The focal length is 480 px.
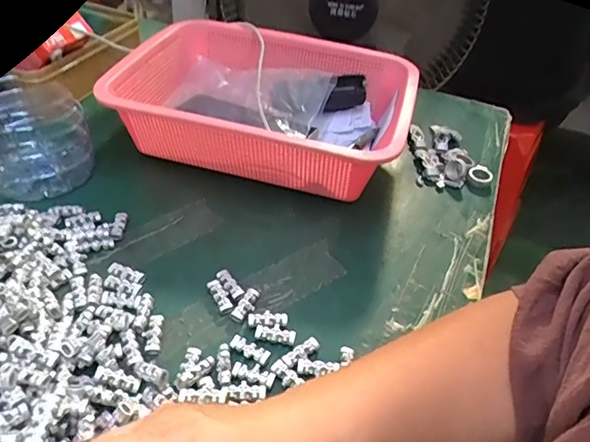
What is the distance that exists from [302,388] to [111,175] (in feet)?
1.057

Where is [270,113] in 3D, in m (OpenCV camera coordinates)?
(-0.025, -0.112, 0.503)

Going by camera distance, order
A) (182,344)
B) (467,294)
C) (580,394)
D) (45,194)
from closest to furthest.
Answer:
(580,394) < (182,344) < (467,294) < (45,194)

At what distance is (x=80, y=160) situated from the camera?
0.472 m

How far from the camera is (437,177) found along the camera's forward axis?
0.517m

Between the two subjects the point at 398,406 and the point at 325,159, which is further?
the point at 325,159

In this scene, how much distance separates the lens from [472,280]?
42.0 cm

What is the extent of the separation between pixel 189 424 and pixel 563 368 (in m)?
0.199

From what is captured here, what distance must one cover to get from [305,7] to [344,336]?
1.619 feet

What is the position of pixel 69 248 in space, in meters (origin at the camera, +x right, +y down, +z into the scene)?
(-0.186, 0.023, 0.395)

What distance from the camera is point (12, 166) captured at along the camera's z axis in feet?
1.427

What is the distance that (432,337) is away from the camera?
29.5 centimetres

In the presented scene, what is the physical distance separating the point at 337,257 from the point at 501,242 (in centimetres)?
103.0

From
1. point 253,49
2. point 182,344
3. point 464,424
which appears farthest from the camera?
point 253,49

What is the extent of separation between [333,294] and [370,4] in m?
0.409

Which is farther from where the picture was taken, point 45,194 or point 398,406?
point 45,194

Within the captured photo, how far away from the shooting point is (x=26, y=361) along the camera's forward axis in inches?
12.09

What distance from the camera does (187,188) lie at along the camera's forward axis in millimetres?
481

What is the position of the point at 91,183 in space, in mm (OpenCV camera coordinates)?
(-200, -37, 469)

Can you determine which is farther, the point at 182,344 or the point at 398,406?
the point at 182,344

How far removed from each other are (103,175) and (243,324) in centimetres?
22.8

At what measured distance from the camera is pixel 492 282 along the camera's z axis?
57.41 inches

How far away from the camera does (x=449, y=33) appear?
2.223ft
